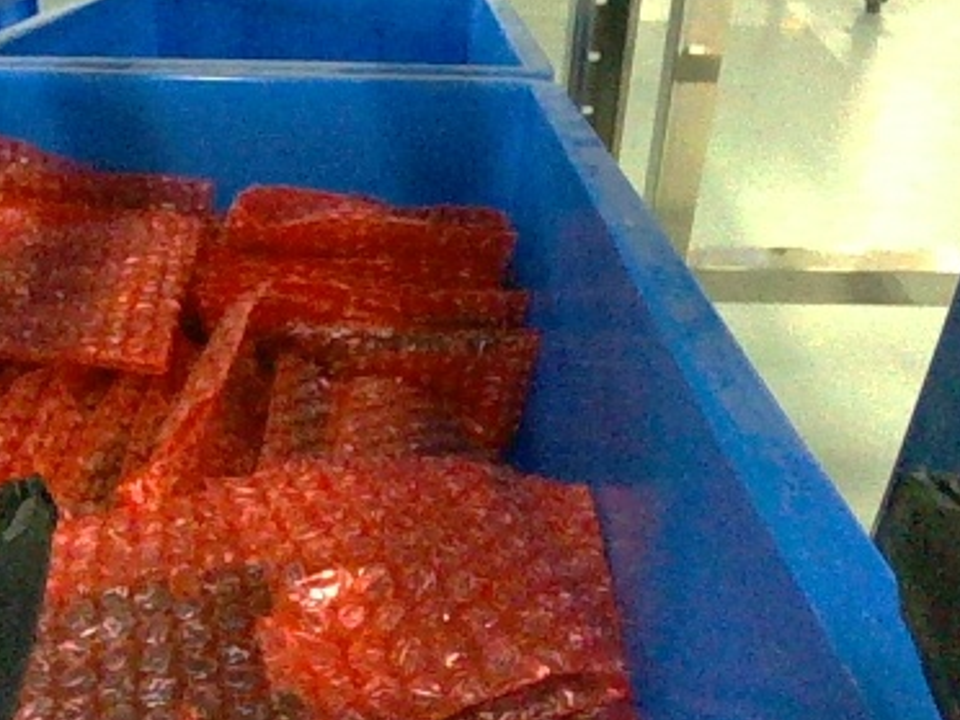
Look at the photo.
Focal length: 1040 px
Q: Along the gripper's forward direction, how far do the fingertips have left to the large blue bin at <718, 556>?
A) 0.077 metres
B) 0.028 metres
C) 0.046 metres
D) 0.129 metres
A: A) 0.077 metres
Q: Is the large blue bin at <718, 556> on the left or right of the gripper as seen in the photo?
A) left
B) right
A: B) right
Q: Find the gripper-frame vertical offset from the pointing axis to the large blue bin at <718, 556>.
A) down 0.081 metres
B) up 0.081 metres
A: A) down 0.081 metres
